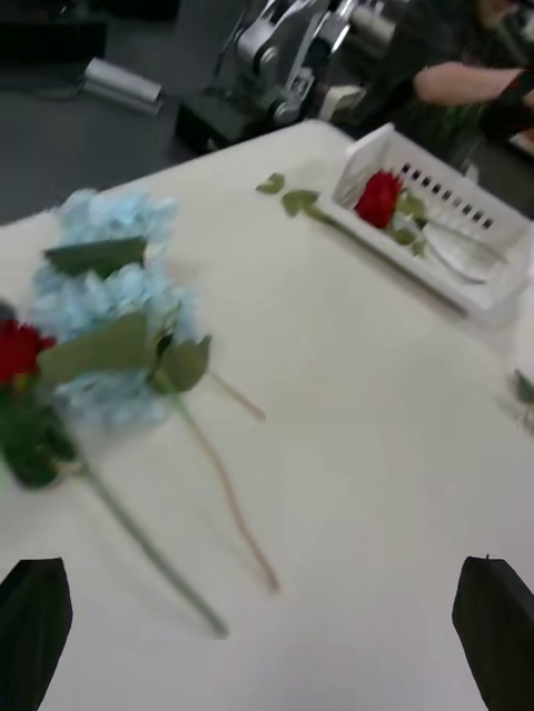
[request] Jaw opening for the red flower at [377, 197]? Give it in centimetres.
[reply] Probably around 6.1 cm.
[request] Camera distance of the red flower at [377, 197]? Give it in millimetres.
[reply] Close to 753 mm.
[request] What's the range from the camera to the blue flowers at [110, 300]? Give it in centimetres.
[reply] Around 36.9 cm.
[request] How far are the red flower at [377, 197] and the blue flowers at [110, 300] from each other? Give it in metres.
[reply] Somewhere around 0.553 m.
